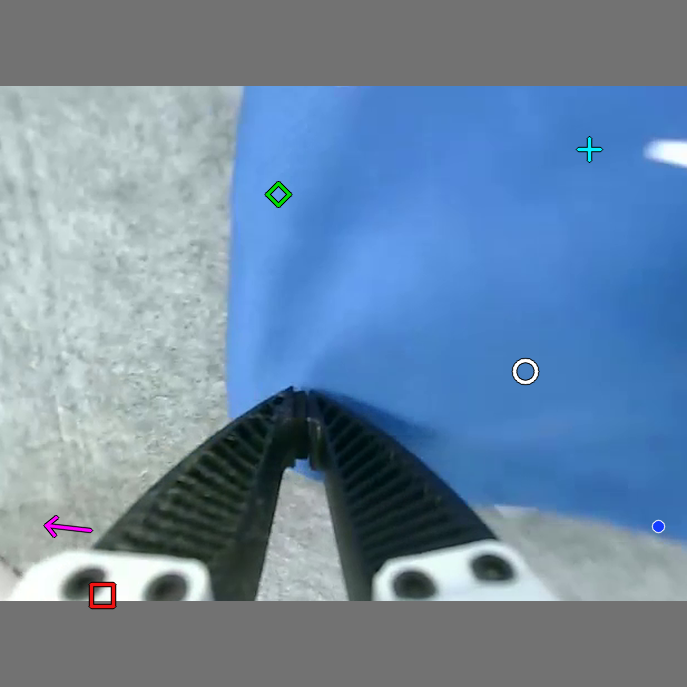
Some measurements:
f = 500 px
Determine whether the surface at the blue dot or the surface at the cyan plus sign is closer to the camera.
The surface at the cyan plus sign.
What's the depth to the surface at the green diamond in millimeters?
Approx. 124 mm.
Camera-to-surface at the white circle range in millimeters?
Approx. 132 mm.
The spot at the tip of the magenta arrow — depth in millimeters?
Approx. 211 mm.
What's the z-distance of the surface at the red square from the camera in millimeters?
Approx. 69 mm.
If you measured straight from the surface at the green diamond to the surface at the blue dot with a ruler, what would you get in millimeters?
Approx. 146 mm.
